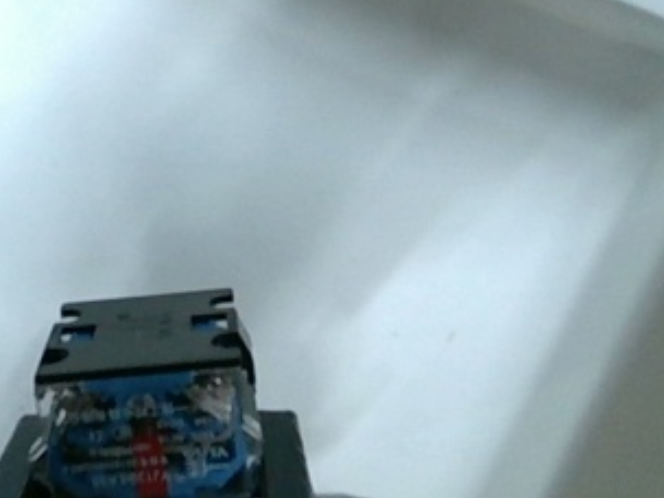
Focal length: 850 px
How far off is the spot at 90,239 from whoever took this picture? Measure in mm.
Depth: 218 millimeters.
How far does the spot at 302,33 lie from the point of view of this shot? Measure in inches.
Approximately 8.5 inches.
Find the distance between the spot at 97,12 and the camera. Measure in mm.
Depth: 198 millimeters.
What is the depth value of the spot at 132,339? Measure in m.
It's about 0.145 meters away.
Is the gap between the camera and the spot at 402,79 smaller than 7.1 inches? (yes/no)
no
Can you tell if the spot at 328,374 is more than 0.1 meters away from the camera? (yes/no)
yes
